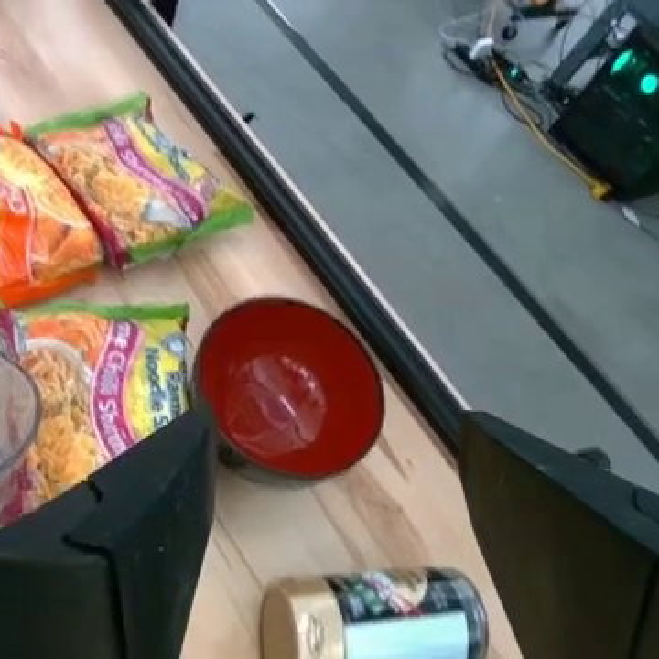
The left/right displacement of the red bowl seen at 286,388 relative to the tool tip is 1.1 cm to the left.
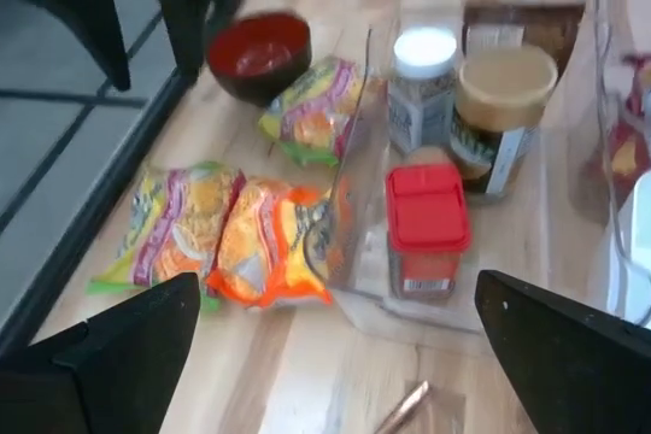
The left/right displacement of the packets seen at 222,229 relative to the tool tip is 8.4 cm to the left.
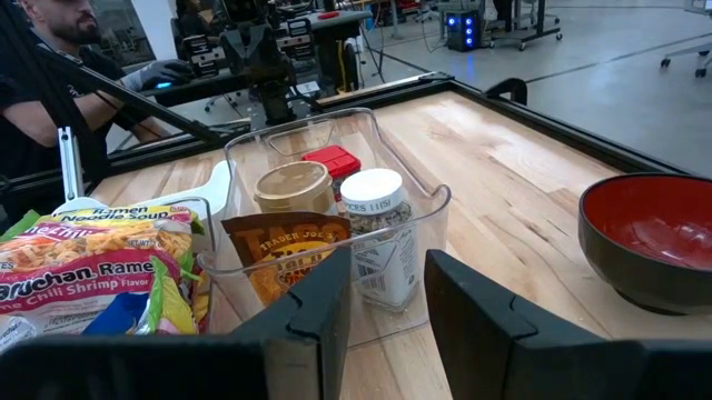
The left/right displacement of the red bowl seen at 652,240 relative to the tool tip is 20.7 cm to the right.
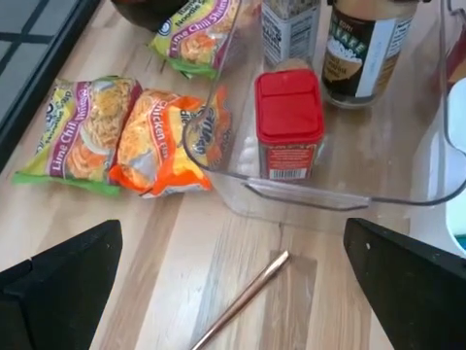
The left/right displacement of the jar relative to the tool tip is 11.4 cm to the right.
